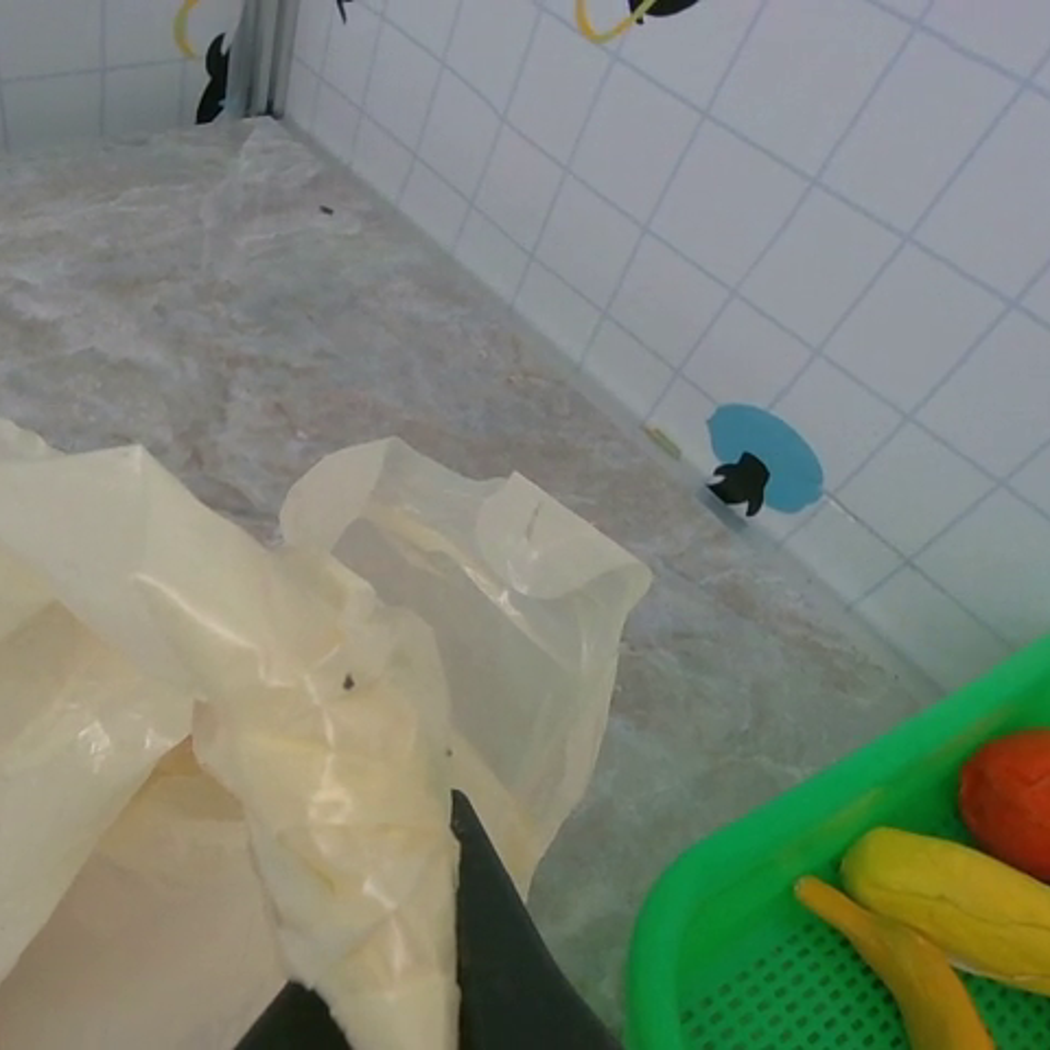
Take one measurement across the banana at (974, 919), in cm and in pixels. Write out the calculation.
Physical size ≈ 4.8 cm
Opposite edges: (954, 962), (1001, 865)
Size in pixels = √((1001 - 954)² + (962 - 865)²) = 108 px
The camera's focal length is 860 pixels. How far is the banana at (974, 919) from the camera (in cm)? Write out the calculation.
Depth = focal length × physical size / size in pixels = 860 × 4.8 / 108 = 38.2 cm
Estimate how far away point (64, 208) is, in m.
0.618
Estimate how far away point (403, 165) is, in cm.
73.0
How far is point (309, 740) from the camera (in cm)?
7.5
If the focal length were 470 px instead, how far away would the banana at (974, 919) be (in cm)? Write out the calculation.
Depth = focal length × physical size / size in pixels = 470 × 4.8 / 108 = 20.9 cm
